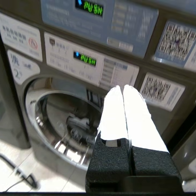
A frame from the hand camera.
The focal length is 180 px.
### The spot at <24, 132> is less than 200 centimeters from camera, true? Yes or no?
yes

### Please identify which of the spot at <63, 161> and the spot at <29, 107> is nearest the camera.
spot at <29, 107>

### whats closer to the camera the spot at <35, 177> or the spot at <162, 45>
spot at <162, 45>

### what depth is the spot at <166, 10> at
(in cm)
32.7

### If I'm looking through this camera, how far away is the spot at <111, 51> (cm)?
43.1

